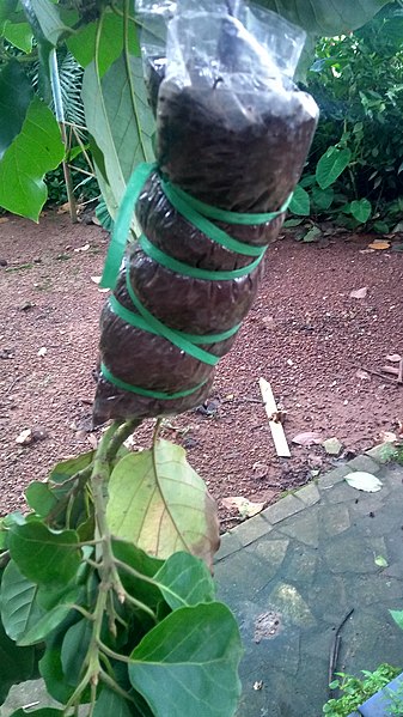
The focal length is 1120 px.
The small twig at (x=336, y=648) has a width of 0.01m.
The yellowing leaf at (x=163, y=504) has a width of 0.08m.
